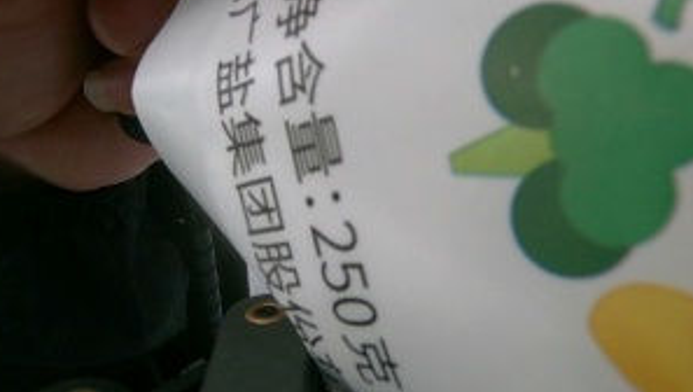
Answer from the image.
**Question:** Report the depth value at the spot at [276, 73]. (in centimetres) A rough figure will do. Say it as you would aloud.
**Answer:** seven centimetres

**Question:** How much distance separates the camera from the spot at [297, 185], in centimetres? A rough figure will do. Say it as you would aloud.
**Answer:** seven centimetres

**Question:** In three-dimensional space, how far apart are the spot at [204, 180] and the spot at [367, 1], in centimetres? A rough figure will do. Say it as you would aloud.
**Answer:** four centimetres

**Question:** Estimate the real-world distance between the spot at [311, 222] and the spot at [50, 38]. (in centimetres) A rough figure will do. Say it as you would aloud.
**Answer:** eight centimetres

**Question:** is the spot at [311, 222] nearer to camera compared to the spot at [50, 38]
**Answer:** yes

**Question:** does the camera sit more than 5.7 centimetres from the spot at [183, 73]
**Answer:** yes

